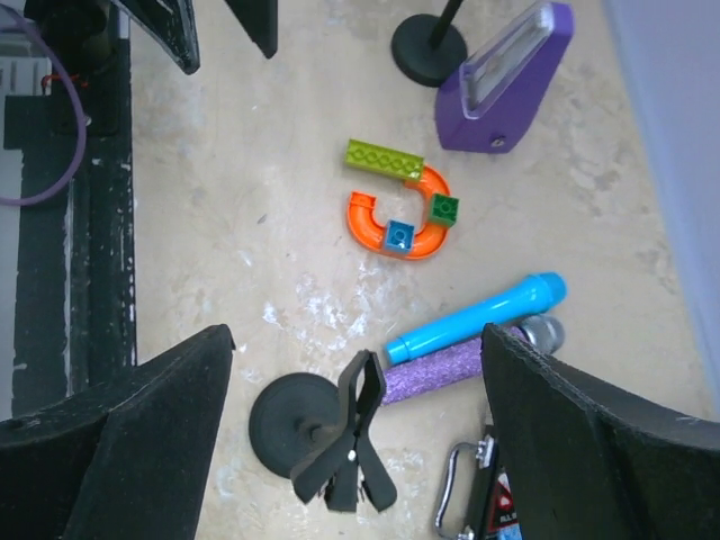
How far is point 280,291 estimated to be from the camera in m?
0.556

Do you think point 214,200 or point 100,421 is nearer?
point 100,421

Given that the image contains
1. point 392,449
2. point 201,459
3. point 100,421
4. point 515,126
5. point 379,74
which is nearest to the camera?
point 100,421

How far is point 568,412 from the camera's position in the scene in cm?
8.9

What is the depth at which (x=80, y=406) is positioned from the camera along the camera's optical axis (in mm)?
88

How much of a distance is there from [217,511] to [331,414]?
14.7 cm

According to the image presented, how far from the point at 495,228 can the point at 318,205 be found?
0.759ft

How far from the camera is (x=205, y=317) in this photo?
0.531 metres

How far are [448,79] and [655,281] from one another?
15.57 inches

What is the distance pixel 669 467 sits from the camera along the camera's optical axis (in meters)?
0.062

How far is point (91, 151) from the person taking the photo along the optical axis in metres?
0.548

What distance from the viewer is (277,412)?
1.672 feet

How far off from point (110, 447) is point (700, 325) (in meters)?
0.777

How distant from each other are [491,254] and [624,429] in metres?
0.567

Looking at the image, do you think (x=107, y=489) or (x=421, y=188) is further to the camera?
(x=421, y=188)

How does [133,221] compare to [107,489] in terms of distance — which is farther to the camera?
[133,221]

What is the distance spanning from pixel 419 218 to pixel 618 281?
28.8 centimetres

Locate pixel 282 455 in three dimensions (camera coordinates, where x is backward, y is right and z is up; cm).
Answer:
(-50.1, -8.0, -19.1)

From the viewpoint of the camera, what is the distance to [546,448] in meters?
0.100

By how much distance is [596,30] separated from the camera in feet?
2.516

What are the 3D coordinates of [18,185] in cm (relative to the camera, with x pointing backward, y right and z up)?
(-51.8, -36.5, 9.1)

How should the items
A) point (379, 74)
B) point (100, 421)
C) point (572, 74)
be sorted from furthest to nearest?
point (572, 74), point (379, 74), point (100, 421)

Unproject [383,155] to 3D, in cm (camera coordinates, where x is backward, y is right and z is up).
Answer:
(-59.6, 2.8, 13.9)
